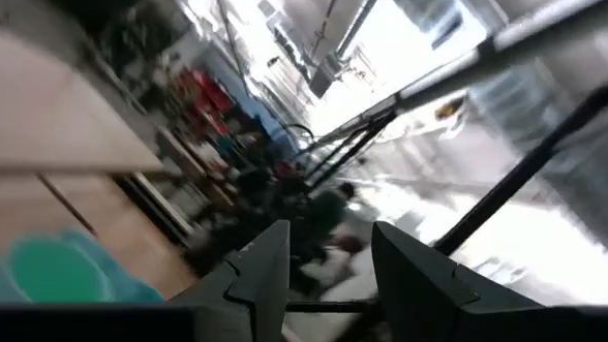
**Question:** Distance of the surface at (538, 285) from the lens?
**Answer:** 10.1 feet.

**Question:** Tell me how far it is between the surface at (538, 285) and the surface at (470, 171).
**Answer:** 4.2 feet.

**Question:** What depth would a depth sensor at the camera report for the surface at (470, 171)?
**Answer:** 12.1 feet.

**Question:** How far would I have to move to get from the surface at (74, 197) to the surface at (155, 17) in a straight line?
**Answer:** 15.1 feet.

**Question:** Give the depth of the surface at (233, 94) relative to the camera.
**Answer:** 15.3 feet.

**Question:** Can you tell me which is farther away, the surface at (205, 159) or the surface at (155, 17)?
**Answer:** The surface at (155, 17).

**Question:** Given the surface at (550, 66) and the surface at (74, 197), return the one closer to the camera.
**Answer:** The surface at (74, 197).

